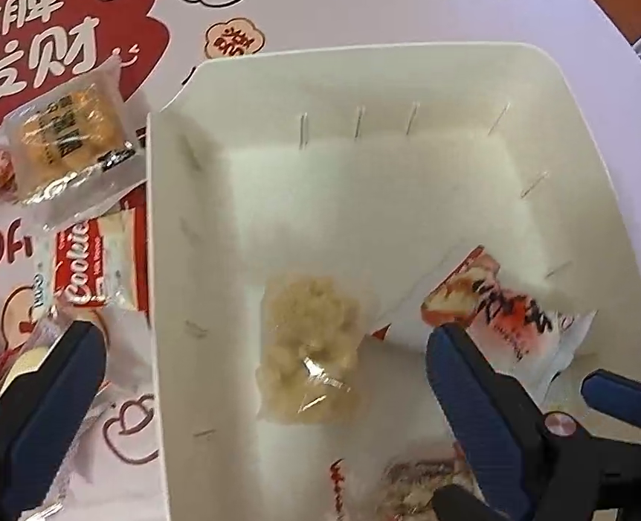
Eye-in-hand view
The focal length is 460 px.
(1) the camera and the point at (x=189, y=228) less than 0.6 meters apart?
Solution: Yes
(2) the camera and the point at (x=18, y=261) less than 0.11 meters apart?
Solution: No
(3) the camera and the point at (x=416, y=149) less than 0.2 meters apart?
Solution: No
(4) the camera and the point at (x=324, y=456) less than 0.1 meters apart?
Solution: No
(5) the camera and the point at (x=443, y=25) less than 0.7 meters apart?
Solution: Yes
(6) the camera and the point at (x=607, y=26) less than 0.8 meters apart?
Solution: Yes
